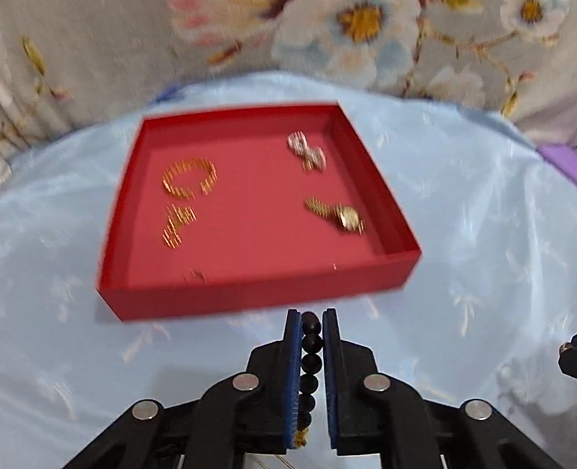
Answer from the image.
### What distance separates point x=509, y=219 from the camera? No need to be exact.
~34cm.

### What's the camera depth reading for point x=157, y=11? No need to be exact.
~33cm.

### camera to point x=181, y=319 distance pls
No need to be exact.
~24cm.

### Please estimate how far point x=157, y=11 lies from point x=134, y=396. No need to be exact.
~43cm.

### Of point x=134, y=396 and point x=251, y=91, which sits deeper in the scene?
Point x=251, y=91.

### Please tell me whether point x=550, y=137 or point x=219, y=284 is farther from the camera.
Point x=550, y=137.

